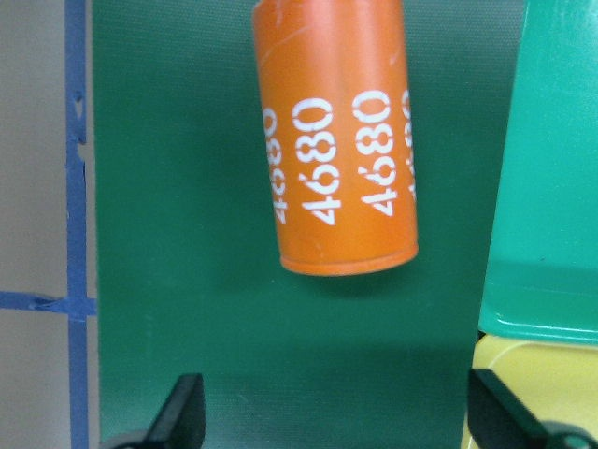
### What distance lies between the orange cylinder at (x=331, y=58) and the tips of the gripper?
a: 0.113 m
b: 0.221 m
a: 0.113 m

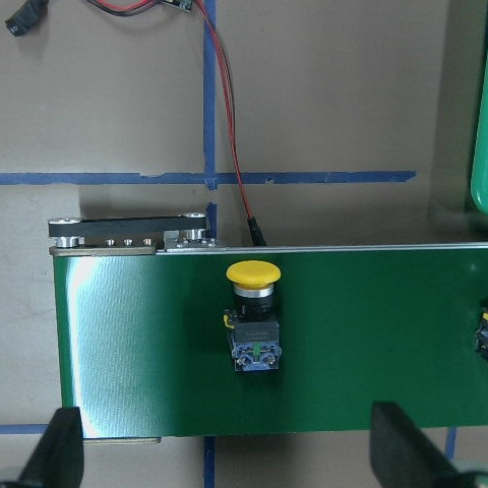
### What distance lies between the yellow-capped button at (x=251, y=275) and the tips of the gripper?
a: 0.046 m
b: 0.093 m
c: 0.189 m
c: 0.189 m

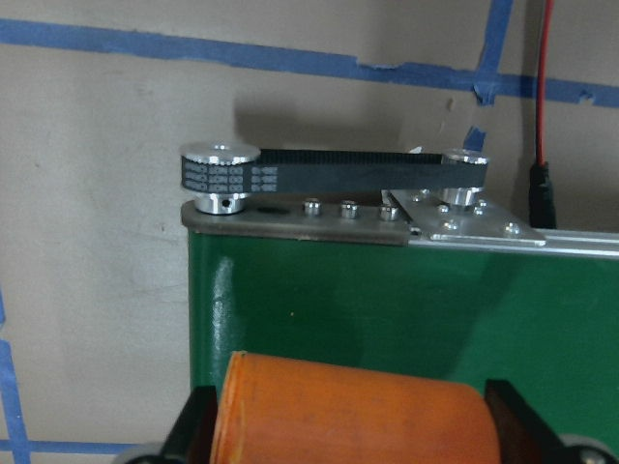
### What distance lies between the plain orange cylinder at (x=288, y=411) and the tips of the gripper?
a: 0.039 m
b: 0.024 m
a: 0.039 m

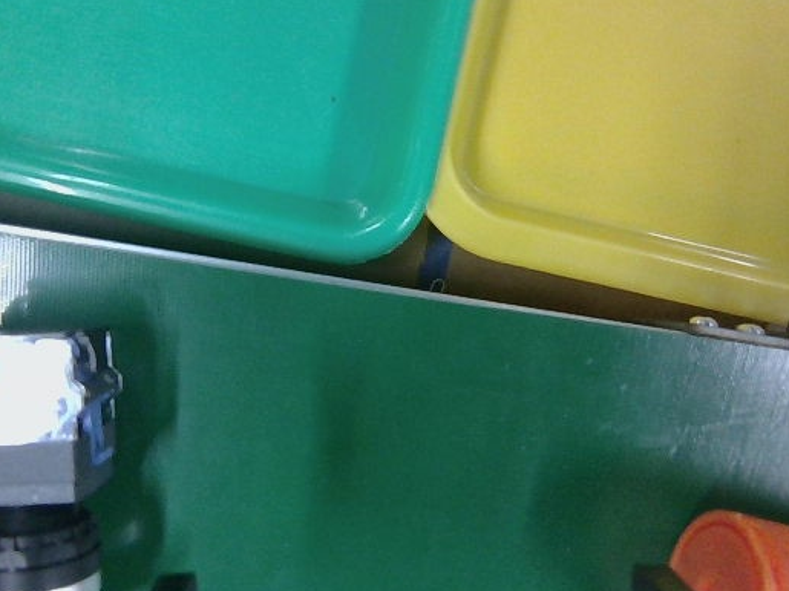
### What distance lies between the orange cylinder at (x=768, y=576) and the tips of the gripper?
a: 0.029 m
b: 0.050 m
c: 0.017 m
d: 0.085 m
d: 0.085 m

